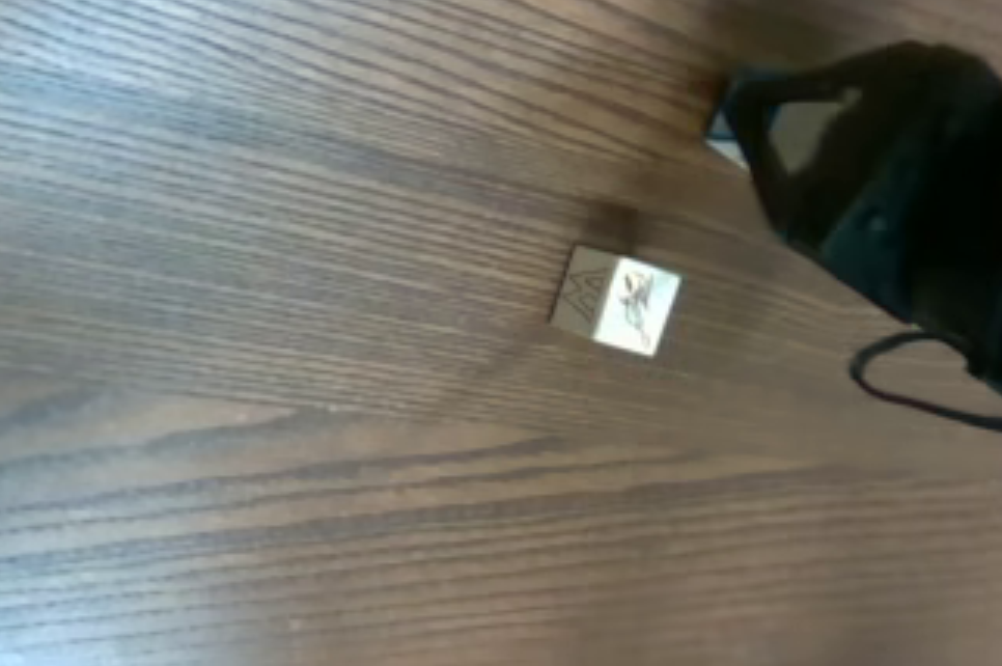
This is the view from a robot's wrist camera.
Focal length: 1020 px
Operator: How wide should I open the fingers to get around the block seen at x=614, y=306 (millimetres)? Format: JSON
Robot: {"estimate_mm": 40}
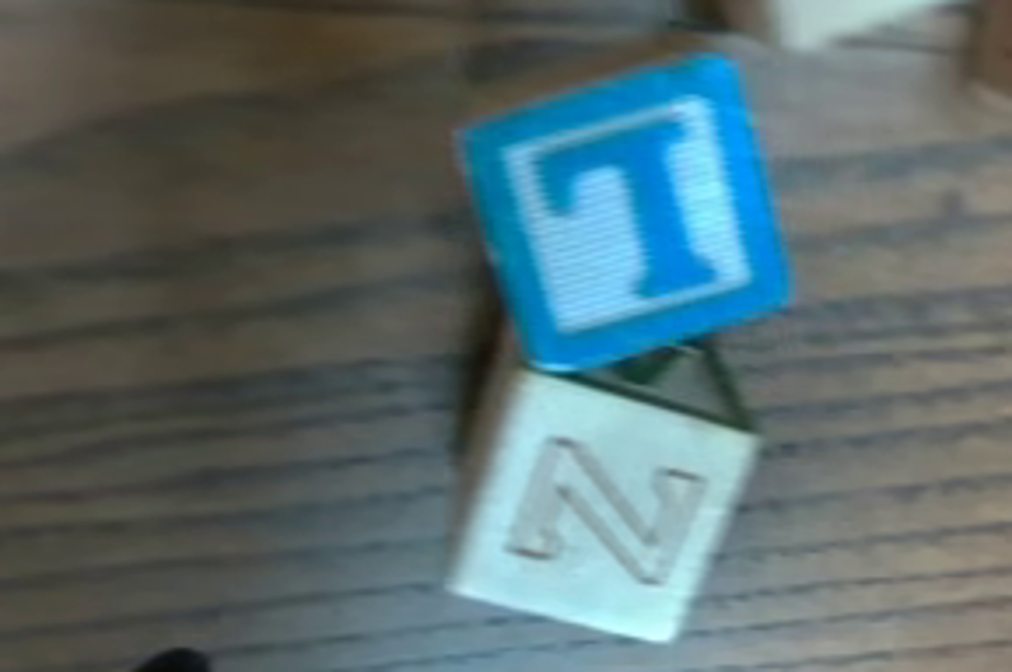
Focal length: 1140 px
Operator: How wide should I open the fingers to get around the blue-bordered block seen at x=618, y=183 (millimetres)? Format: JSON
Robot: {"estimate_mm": 30}
